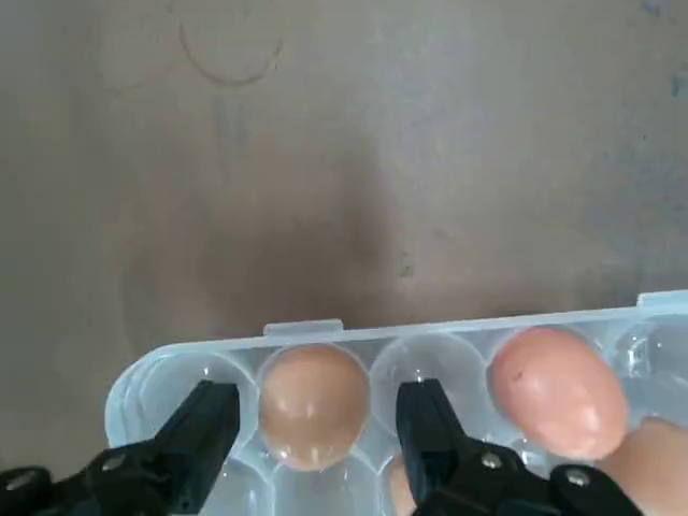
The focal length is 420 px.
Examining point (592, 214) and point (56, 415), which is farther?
point (56, 415)

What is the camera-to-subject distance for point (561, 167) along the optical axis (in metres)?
0.180

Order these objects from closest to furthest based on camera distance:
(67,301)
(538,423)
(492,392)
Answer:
(538,423)
(492,392)
(67,301)

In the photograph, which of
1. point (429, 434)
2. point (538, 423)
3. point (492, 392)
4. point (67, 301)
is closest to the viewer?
point (429, 434)

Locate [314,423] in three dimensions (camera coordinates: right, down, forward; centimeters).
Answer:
(-1.2, 5.6, 14.6)

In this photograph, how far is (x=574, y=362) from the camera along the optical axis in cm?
15.2

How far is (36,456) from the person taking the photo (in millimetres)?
208

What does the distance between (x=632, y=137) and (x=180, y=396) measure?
22.6 centimetres

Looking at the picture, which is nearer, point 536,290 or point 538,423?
point 538,423

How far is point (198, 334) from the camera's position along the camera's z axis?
195 millimetres

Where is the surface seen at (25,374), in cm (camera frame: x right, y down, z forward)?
(-15.6, 5.4, 20.0)

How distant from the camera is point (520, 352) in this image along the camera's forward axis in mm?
160

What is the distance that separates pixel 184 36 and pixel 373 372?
0.526 feet

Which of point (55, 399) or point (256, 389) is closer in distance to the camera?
point (256, 389)

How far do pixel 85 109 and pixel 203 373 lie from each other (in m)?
0.125

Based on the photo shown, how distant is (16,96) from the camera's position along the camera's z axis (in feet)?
0.578

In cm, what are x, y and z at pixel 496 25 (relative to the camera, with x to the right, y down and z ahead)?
(6.1, -9.8, 17.0)

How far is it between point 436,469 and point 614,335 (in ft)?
0.384

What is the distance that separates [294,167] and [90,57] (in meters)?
0.096

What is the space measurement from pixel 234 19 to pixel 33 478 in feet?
0.554

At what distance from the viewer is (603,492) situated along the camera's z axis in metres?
0.082

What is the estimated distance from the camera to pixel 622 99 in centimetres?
17.4

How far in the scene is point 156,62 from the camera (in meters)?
0.174
